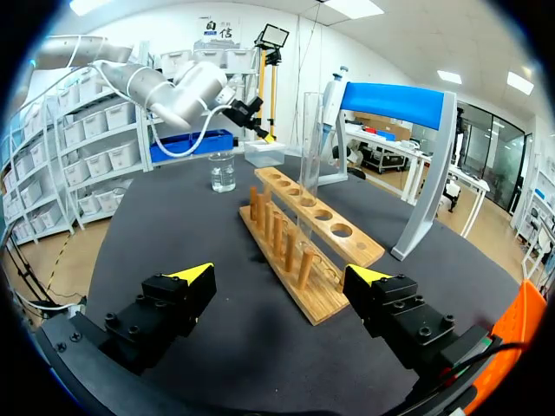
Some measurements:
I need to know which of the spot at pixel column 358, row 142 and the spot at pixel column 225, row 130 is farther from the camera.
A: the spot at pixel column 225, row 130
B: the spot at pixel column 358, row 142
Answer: B: the spot at pixel column 358, row 142
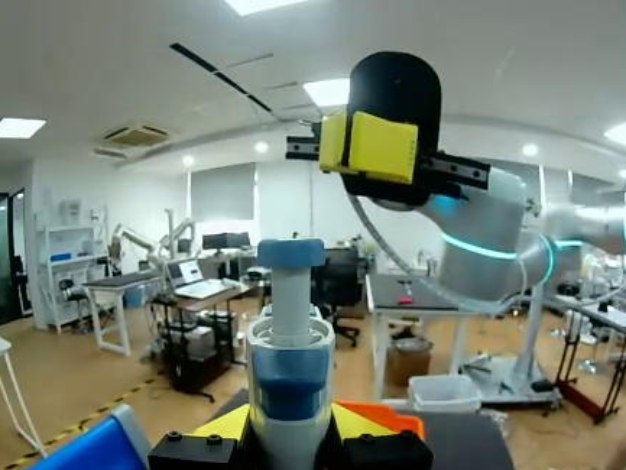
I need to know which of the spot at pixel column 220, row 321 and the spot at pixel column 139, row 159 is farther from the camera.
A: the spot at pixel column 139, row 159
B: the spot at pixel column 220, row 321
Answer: A: the spot at pixel column 139, row 159
